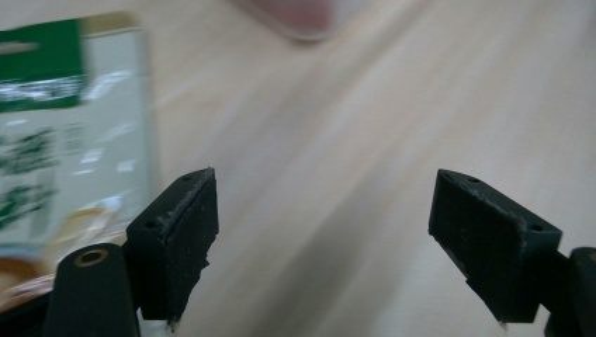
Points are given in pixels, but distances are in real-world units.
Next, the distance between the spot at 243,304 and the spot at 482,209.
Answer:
3.9 inches
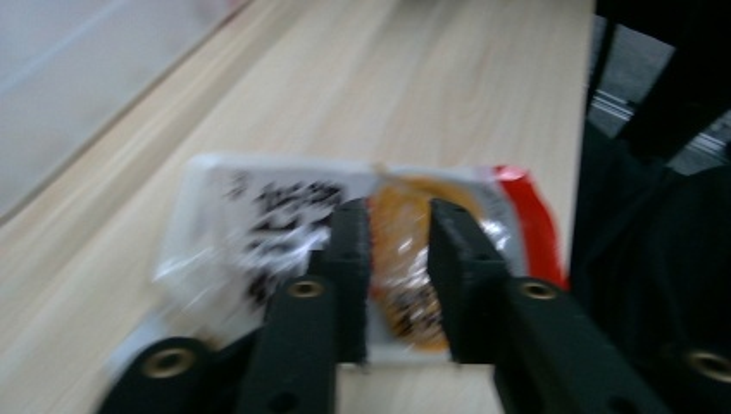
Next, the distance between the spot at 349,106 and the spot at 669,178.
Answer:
9.7 inches
